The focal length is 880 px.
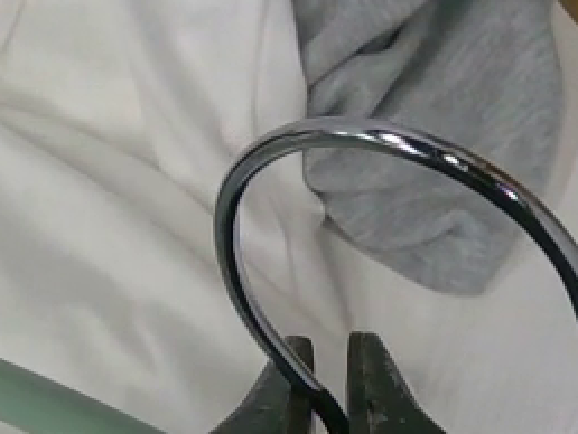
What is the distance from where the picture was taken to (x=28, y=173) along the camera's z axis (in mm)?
303

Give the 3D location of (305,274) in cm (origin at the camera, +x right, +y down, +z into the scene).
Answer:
(0.6, 1.8, 27.7)

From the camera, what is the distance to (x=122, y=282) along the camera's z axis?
0.291m

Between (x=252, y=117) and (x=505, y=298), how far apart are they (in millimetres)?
97

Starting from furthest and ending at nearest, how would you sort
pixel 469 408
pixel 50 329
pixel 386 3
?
pixel 50 329, pixel 469 408, pixel 386 3

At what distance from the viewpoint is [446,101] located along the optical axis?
0.857 ft

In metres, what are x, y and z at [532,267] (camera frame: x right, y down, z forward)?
(0.077, 0.016, 0.273)

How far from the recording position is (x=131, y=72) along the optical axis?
280 mm

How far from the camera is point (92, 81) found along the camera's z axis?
0.954 ft

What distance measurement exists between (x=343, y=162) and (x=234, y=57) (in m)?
0.045

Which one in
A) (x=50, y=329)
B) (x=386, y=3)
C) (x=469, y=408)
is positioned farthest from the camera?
(x=50, y=329)

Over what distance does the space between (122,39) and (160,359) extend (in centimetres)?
10.2

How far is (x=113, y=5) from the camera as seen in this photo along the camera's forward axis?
28.2 centimetres

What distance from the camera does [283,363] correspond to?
0.123 metres

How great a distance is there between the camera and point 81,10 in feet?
0.937

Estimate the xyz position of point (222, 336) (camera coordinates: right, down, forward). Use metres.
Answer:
(-0.021, 0.038, 0.282)

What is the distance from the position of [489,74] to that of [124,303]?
13.7cm

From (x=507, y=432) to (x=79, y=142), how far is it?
0.556 feet

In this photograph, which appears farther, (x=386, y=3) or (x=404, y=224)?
(x=404, y=224)

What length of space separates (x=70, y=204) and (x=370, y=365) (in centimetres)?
19.5

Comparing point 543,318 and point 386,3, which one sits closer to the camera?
point 386,3

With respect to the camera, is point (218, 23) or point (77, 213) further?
point (77, 213)

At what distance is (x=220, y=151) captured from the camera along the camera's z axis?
263mm
